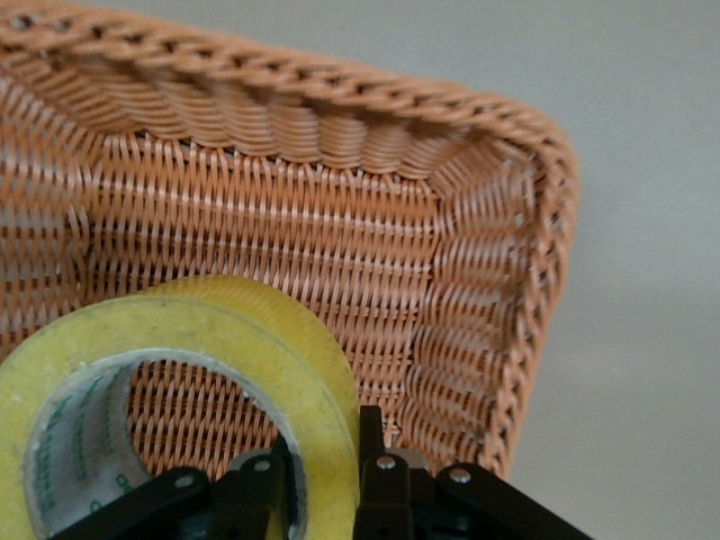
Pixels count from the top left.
<question>How far does the tape @ x=242, y=333 lie from the point of view of this shot, in inches? Just the number.</question>
<answer>4.6</answer>
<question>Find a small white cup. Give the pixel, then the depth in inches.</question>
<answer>Not visible.</answer>
<question>What's the front-to-back distance from the point at x=369, y=138 to the point at x=399, y=376, relative to the camera, in inches? Just the number.</question>
<answer>1.8</answer>
